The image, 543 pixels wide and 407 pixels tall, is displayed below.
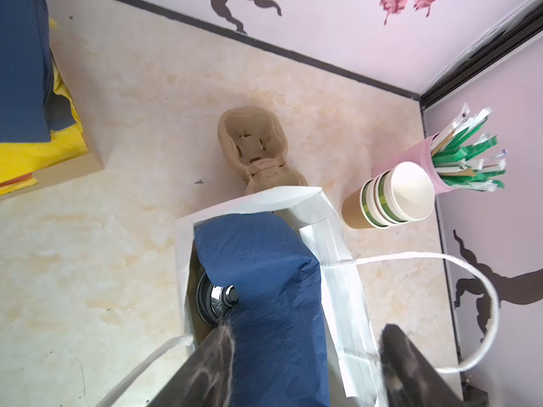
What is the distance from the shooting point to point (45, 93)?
13.84 inches

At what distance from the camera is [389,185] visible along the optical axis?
35.3 centimetres

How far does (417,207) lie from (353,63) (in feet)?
1.418

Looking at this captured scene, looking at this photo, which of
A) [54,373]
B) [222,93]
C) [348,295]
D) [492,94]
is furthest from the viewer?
[492,94]

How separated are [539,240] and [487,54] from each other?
1.384 feet

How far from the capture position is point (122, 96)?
0.434 meters

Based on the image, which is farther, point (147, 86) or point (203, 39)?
point (203, 39)

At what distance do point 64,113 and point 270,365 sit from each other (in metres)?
0.385

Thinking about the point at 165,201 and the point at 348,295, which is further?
the point at 165,201

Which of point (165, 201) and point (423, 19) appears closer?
point (165, 201)

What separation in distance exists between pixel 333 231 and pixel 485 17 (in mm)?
654

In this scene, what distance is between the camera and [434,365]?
0.499 metres

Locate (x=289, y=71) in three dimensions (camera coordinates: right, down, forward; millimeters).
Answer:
(42, -272, 547)

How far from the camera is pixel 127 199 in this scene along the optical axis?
0.404 metres

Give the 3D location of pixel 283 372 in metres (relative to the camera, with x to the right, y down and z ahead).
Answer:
(0.011, 0.129, 0.205)

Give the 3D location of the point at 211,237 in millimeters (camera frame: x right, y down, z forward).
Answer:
(-45, 25, 203)

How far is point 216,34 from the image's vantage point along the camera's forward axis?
51.3 centimetres

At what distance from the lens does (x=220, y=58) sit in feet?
1.649

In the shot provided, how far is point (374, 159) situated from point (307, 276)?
17.46 inches

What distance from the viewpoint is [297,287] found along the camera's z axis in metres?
0.220

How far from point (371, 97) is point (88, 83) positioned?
1.882 feet

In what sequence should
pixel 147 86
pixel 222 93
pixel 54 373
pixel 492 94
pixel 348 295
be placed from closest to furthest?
pixel 348 295 < pixel 54 373 < pixel 147 86 < pixel 222 93 < pixel 492 94

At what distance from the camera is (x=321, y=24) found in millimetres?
532
